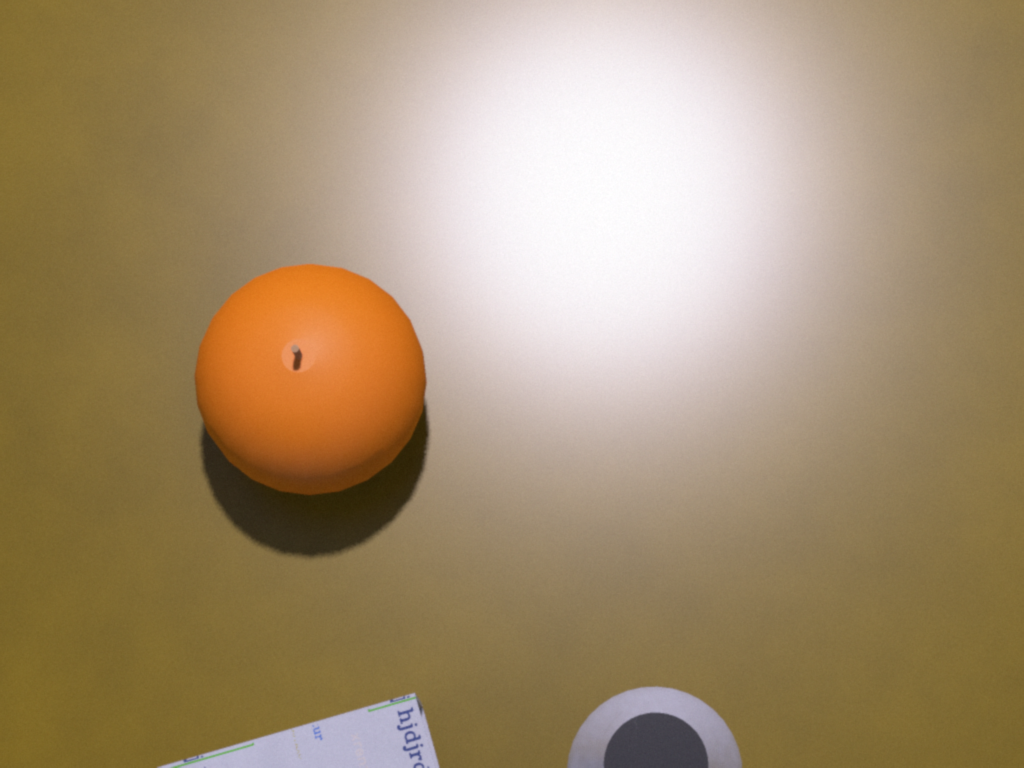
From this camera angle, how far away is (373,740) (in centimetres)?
89.0

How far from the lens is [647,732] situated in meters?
0.794

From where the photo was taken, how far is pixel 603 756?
811 mm

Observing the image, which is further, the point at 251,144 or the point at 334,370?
the point at 251,144

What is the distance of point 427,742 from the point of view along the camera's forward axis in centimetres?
88.9

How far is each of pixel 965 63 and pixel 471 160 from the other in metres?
0.175

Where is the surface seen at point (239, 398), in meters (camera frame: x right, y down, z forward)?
(-0.087, 0.005, 0.881)

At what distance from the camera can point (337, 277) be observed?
2.937ft

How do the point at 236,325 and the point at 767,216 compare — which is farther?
the point at 767,216

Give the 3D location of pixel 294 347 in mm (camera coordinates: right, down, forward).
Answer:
(-68, -11, 867)

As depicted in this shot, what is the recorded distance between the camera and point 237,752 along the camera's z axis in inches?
35.07

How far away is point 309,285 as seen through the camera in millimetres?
889

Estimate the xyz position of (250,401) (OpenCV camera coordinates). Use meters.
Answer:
(-0.083, 0.006, 0.879)

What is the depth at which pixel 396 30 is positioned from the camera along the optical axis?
3.189 ft

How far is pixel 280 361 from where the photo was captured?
2.877ft

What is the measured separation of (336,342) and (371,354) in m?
0.012

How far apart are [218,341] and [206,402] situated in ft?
0.067

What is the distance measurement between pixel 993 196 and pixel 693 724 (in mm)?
241

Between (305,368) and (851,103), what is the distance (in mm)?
221

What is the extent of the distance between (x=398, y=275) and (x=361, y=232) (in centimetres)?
2.0
